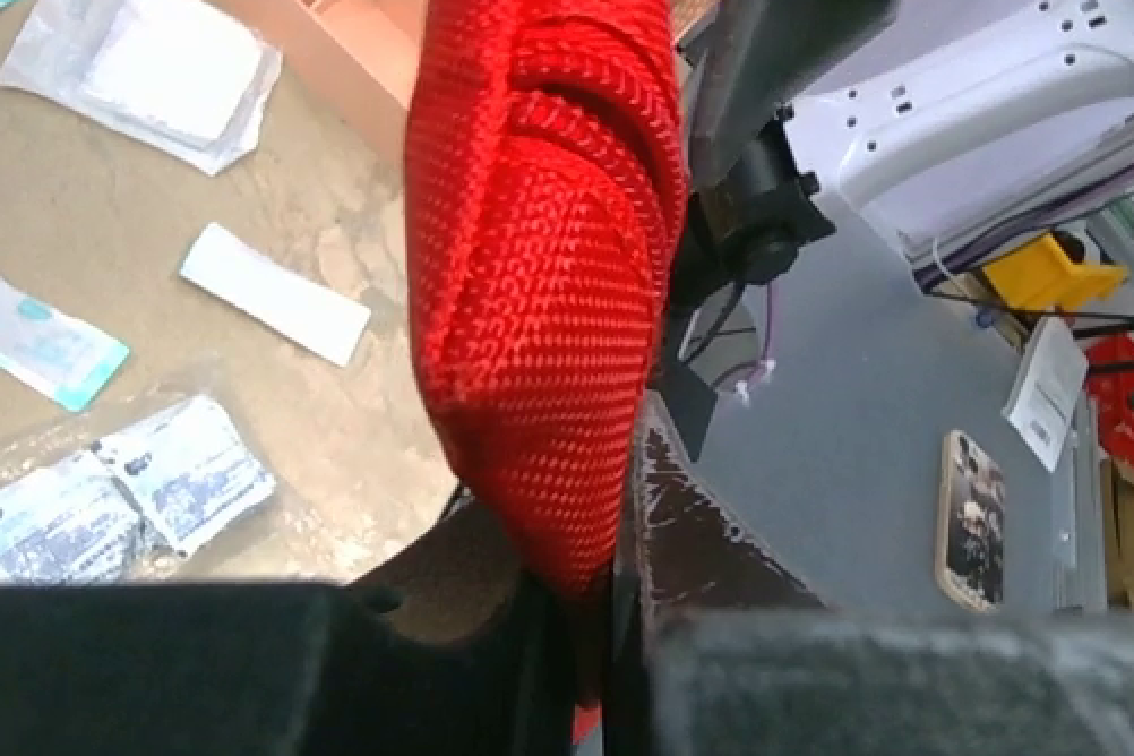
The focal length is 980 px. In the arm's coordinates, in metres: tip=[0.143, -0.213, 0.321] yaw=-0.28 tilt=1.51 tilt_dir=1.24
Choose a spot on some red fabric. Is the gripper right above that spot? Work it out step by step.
Red fabric: at (542, 134)
Going straight down, the gripper lands at: (56, 739)
Error right in the picture ≈ -0.054 m, ignoring height (the point only appears right of the landing spot because of the viewpoint)
Error up in the picture ≈ -0.022 m, ignoring height (the point only appears above the landing spot because of the viewpoint)
Picture right, in the arm's axes = (cos(yaw), sin(yaw)) = (cos(-0.28), sin(-0.28)) = (0.961, -0.276)
Picture up, in the arm's axes = (-sin(yaw), cos(yaw)) = (0.276, 0.961)
Move = error right · picture right + error up · picture up = -0.054 · (0.961, -0.276) + (-0.022) · (0.276, 0.961) = (-0.058, -0.006) m
Goal = tip + move = (0.143, -0.213) + (-0.058, -0.006) = (0.085, -0.219) m
Length of the move = √((-0.058)² + (-0.006)²) = 0.058 m
Lined up (within 0.02 m)? 0.058 ≥ 0.02, so no
